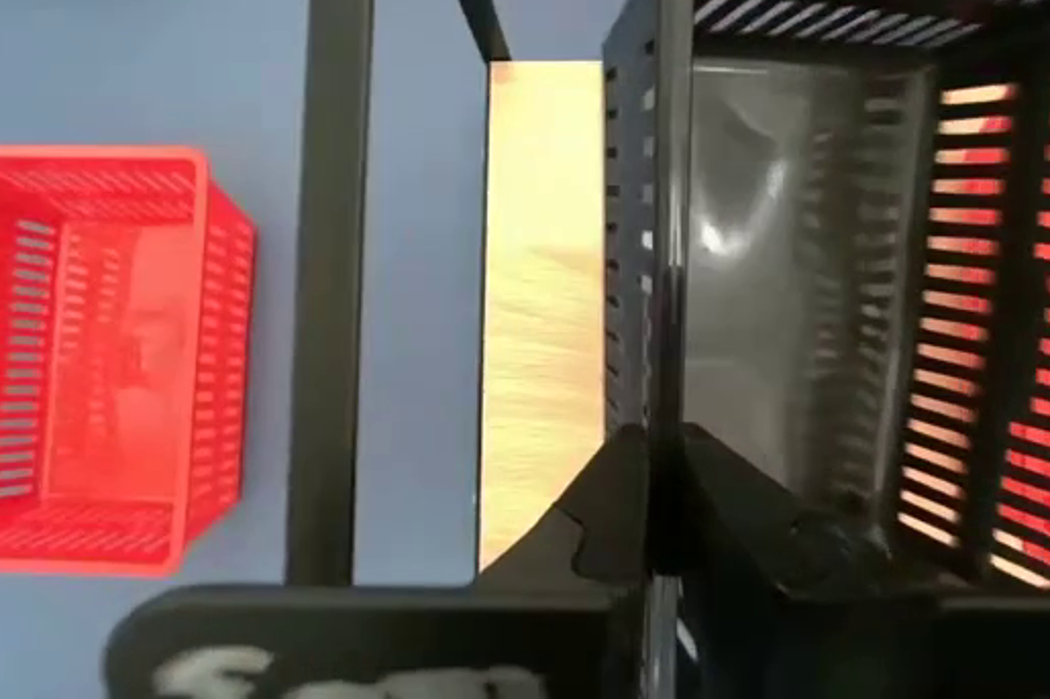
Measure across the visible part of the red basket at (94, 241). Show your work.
Actual size ~ 15.1 cm
Edges: (94, 149), (94, 573)
Apparent size = 573 - 149 = 424 px
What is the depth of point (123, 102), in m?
0.295
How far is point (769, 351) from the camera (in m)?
0.192
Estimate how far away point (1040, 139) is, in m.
0.170
